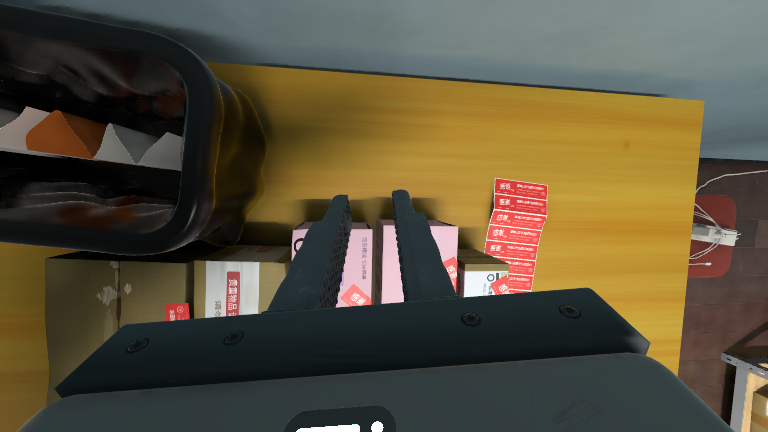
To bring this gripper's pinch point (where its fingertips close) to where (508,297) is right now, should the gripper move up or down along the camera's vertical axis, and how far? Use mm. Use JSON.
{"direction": "down", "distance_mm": 28}

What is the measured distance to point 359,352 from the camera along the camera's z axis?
0.210 ft

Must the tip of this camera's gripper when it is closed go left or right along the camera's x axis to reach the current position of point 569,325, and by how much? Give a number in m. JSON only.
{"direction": "right", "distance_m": 0.051}

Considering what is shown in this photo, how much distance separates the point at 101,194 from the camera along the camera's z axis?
1.105ft

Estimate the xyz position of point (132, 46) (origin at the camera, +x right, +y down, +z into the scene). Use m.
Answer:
(-0.195, -0.131, 0.223)

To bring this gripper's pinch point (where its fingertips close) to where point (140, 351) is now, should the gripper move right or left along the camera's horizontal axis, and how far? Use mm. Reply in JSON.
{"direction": "left", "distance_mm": 50}

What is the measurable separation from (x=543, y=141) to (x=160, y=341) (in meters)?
0.507

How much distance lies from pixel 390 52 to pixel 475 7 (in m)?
0.133

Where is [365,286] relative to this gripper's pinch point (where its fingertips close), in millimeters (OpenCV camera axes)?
(-13, 90, 134)

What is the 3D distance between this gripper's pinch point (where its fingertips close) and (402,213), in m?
0.051

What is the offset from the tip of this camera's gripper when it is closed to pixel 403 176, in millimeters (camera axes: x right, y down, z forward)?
(38, -53, 218)

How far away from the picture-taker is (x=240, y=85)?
0.391 meters

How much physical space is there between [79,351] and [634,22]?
0.693 m

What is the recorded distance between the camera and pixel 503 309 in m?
0.072

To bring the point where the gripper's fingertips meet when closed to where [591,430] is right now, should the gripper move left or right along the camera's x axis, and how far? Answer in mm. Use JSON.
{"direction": "right", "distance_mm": 42}

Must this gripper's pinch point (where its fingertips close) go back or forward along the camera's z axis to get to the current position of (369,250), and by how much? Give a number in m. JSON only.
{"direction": "forward", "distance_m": 0.131}

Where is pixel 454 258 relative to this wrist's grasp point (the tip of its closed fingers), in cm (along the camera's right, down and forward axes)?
(9.5, 5.8, 14.5)

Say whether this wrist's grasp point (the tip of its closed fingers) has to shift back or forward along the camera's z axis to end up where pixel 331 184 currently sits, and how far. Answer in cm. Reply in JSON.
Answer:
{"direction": "forward", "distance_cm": 20.6}

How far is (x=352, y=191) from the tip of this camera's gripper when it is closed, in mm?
216

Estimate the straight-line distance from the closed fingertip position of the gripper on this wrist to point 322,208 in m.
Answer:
0.222
